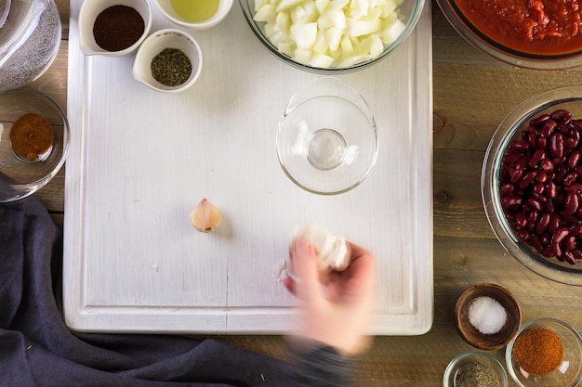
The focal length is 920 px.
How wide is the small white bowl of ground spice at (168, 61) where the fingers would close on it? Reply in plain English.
Just about 6.0 cm.
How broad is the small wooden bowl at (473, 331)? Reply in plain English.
Around 6.5 cm across.
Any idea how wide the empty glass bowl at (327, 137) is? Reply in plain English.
It measures about 9.4 cm.
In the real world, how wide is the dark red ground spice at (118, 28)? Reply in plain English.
Best guess: 4.8 cm.
